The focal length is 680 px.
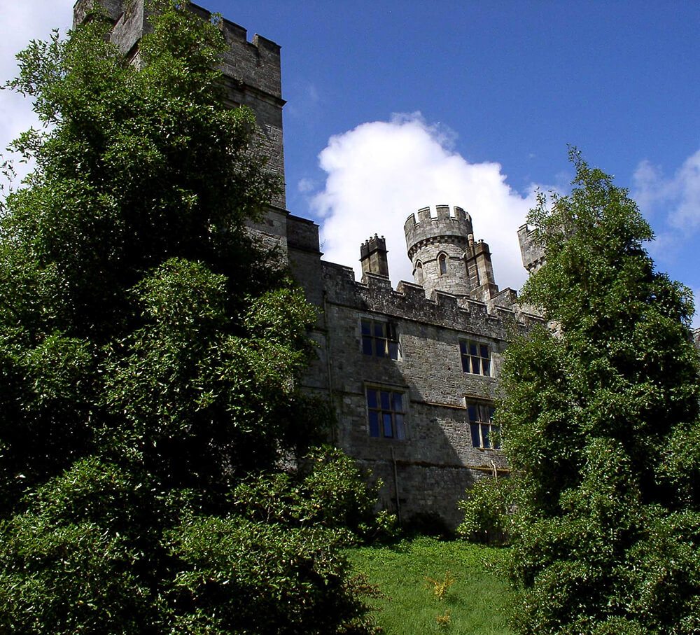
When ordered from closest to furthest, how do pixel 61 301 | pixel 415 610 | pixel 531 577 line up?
pixel 61 301, pixel 531 577, pixel 415 610

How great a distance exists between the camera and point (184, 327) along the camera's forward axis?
7621 millimetres

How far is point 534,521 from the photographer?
34.9ft

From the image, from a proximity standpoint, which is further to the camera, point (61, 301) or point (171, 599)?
point (61, 301)

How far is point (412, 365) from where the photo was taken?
23.0 m

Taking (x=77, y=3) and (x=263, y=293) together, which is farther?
(x=77, y=3)

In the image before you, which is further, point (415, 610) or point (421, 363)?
point (421, 363)

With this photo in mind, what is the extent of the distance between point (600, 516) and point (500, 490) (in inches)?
103

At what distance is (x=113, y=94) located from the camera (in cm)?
883

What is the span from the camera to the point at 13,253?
8.37 m

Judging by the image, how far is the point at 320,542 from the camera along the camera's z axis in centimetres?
724

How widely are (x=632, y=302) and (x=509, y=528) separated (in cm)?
408

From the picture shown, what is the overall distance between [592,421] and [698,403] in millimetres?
1654

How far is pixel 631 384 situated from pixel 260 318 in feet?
19.0

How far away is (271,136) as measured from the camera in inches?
734

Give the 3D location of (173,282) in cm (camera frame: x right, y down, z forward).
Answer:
(-199, -40, 775)

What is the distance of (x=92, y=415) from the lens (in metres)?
7.47

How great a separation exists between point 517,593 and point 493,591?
3.87 meters

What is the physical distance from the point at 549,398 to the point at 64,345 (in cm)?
726

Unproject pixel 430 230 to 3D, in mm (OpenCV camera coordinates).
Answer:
(4168, -4475, 35281)

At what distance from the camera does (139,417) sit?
738cm

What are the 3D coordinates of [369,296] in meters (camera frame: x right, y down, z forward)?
(0.66, -0.70, 22.80)

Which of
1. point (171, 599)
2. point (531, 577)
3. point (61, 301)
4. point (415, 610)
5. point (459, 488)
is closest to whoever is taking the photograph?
point (171, 599)
